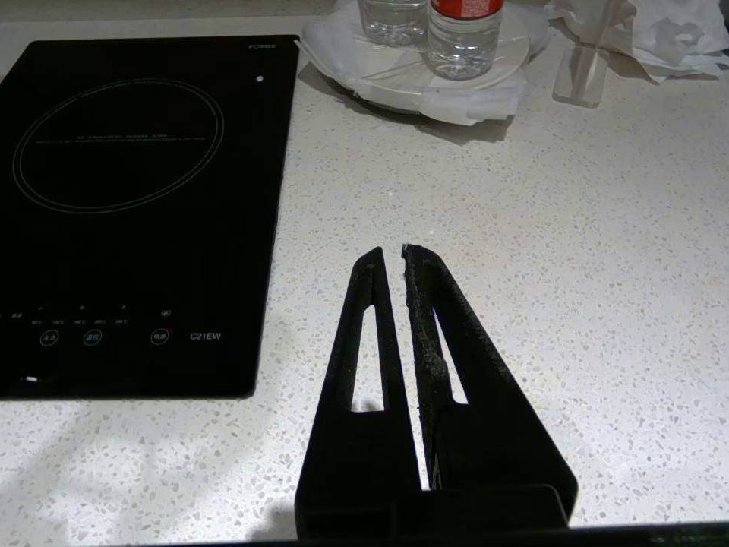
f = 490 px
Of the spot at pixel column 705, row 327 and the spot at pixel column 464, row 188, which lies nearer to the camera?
the spot at pixel column 705, row 327
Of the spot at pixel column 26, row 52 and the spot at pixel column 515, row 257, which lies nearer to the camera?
the spot at pixel column 515, row 257
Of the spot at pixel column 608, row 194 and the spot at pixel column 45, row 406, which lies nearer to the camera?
the spot at pixel column 45, row 406
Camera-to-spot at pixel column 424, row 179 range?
424 mm
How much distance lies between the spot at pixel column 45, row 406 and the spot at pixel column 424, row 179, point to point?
325 mm
